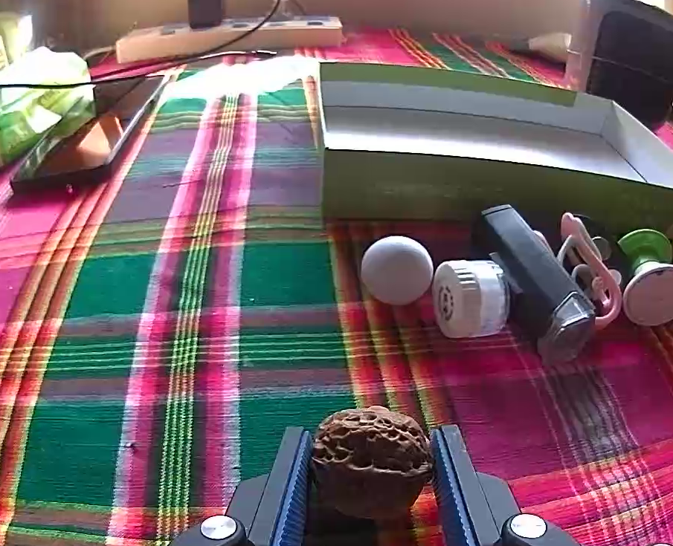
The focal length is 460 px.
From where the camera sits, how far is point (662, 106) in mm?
337

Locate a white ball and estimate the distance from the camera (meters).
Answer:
[395,270], 0.162 meters

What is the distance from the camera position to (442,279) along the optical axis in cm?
15.8

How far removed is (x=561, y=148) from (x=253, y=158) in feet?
0.715

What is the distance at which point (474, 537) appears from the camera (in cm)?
6.8

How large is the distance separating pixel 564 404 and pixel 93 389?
0.535 ft

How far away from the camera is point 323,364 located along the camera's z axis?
0.151 metres

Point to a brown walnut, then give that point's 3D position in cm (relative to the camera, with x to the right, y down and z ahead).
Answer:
(371, 460), at (0.8, 4.3, 9.8)

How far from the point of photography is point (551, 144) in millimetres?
301

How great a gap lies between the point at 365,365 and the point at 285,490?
0.226 ft

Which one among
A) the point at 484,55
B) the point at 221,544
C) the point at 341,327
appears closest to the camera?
the point at 221,544

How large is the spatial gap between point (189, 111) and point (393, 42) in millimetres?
314

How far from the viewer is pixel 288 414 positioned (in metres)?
0.136

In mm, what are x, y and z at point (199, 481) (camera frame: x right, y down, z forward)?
(-40, 58, 117)

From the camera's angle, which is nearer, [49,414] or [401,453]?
[401,453]

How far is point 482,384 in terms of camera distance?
14.6cm

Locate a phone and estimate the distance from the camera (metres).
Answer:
(73, 152), 0.263 metres

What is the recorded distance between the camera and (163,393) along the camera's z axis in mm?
139

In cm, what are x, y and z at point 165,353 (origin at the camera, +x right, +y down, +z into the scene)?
(-6.0, 2.7, 15.1)

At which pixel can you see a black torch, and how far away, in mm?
[534, 279], 152 mm
